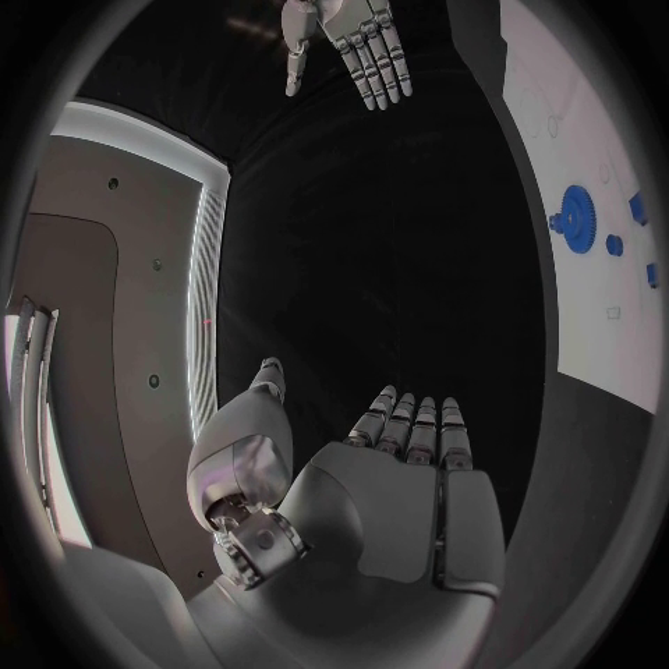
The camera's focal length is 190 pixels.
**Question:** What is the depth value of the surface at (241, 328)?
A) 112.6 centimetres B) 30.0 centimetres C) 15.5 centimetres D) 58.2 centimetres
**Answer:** A

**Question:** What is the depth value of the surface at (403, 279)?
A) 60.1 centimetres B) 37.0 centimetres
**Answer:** A

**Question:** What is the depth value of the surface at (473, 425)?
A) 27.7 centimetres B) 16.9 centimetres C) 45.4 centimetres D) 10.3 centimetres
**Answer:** C

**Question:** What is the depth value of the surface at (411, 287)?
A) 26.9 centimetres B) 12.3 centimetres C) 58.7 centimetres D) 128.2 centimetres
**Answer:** C

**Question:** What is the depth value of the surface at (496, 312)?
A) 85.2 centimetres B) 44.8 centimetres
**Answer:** B

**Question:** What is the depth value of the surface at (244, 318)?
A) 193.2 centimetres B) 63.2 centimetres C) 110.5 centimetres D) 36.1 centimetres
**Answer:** C

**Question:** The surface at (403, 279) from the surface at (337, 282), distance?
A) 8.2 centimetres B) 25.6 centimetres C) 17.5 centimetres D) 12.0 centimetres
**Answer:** B

